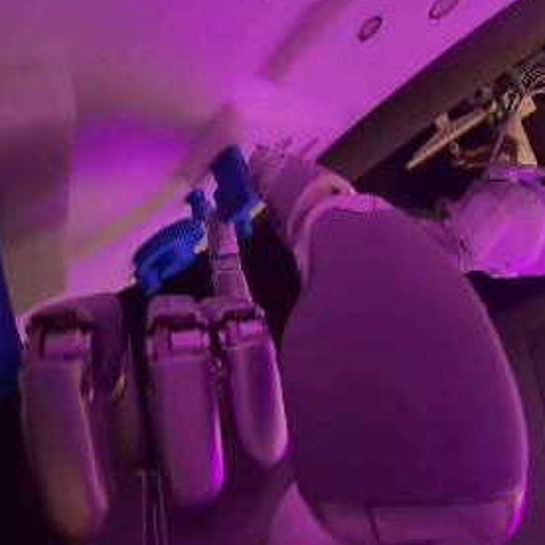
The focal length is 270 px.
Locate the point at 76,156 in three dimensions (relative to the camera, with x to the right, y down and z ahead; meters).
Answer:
(-0.068, -0.031, 0.074)

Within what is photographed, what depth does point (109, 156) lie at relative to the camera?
8.7 cm

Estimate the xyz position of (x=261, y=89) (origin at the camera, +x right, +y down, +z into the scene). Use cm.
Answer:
(-0.6, -6.5, 10.8)

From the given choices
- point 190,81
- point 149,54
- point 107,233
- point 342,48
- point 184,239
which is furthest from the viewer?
point 184,239

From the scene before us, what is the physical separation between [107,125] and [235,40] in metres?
0.048

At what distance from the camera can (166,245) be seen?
0.190 m

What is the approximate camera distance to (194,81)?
8.2 cm

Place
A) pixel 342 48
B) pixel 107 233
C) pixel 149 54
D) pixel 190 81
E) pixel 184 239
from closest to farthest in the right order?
pixel 149 54 < pixel 190 81 < pixel 342 48 < pixel 107 233 < pixel 184 239

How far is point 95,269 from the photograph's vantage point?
164 mm

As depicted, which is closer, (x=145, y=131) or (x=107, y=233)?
(x=145, y=131)

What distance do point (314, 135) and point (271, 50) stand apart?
106 mm

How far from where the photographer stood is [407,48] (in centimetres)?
12.8

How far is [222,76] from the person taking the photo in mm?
88

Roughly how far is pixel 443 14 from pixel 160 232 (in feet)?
0.713

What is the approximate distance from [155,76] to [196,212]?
100mm

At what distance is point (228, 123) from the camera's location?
0.379 ft

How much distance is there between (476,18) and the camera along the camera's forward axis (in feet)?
0.384

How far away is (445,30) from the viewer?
12.3 cm

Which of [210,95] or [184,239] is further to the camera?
[184,239]

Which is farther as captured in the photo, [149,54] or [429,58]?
[429,58]

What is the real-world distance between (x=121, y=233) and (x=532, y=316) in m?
2.959

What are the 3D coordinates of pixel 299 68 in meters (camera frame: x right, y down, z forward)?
(0.011, -0.071, 0.102)

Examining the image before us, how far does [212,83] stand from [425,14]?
11.3 cm
